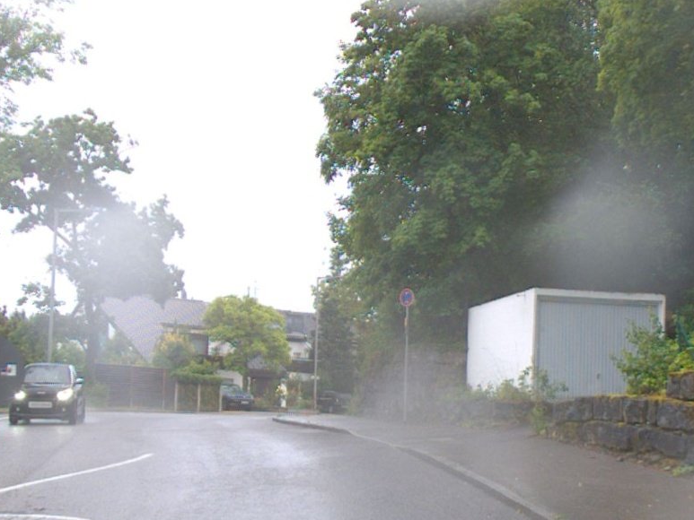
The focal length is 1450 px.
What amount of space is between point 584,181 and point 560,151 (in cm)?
519

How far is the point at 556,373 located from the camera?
3089 cm

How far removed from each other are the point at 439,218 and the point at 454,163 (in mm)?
1326

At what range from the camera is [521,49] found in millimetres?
37960

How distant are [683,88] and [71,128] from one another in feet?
146

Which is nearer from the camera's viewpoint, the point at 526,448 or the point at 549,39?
the point at 526,448

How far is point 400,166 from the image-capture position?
38308mm

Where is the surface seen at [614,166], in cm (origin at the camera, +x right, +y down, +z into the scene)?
(711, -240, 3838)

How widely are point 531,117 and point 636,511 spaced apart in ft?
92.5

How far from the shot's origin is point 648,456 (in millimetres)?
17833

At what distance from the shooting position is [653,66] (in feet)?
79.6

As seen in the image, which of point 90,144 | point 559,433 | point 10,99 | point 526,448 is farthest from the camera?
point 90,144

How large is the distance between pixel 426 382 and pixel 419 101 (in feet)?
22.1

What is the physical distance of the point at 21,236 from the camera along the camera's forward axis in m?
12.0

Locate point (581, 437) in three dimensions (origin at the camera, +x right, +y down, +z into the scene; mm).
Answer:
(3464, 2509, 21160)

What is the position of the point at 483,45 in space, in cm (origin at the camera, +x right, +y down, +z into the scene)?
(365, -546, 3892)

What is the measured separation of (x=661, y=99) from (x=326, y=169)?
45.9 ft

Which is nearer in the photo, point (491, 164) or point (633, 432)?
point (633, 432)

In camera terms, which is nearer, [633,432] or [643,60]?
[633,432]

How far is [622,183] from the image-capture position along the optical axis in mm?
35044

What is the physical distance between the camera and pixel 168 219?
69094 mm

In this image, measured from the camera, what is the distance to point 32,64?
49.6m

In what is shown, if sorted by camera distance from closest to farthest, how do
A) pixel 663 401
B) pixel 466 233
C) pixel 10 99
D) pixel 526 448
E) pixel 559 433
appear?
pixel 663 401, pixel 526 448, pixel 559 433, pixel 466 233, pixel 10 99
